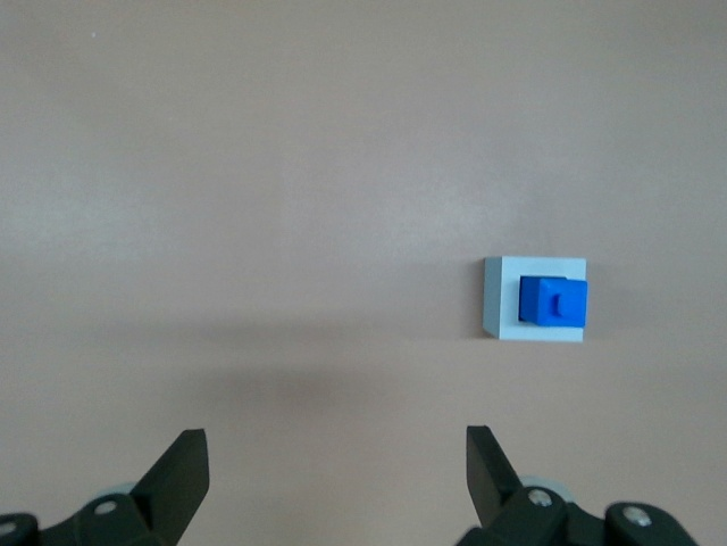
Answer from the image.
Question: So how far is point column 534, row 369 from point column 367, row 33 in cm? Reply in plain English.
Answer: Straight line: 47.0 cm.

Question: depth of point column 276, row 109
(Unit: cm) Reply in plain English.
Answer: The camera is 54.8 cm from point column 276, row 109.

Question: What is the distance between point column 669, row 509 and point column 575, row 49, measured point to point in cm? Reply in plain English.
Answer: Roughly 59.2 cm in a straight line.

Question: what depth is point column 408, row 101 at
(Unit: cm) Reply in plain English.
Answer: Point column 408, row 101 sits about 54.4 cm away.

